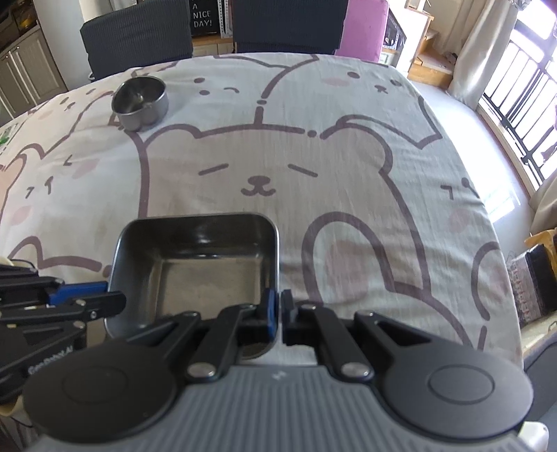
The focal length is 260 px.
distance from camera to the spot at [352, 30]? The spot at [352, 30] sits 122.2 cm from the camera.
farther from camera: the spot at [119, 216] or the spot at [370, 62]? Of the spot at [119, 216] and the spot at [370, 62], the camera is farther from the spot at [370, 62].
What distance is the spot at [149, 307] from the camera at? The camera depth at the spot at [149, 307] is 18.7 cm.
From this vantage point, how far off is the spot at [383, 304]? The estimated depth of the spot at [383, 304] from the camera is 22.3 cm.
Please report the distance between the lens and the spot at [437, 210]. The camera sees the spot at [437, 210] at a depth of 27.2 cm.
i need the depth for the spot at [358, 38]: The z-distance from the camera to the spot at [358, 38] is 126.9 cm.
